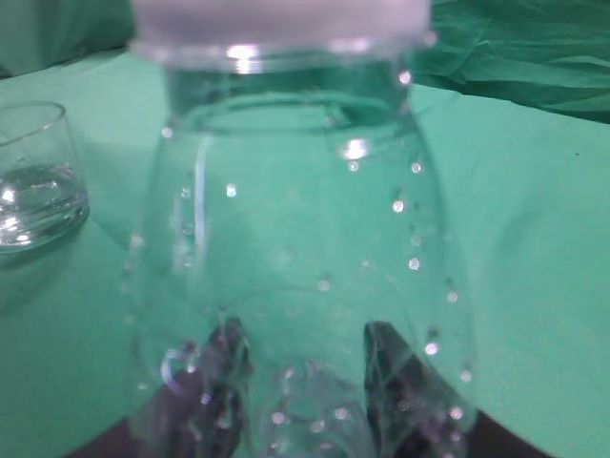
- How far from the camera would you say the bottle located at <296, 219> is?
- Depth: 31.3 cm.
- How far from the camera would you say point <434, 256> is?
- Depth: 27.8 cm.
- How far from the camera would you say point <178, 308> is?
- Depth: 25.8 cm.
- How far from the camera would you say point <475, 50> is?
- Depth: 46.8 cm.
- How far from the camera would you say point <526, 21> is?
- Depth: 42.5 cm.
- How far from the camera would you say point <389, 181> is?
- Depth: 35.3 cm.
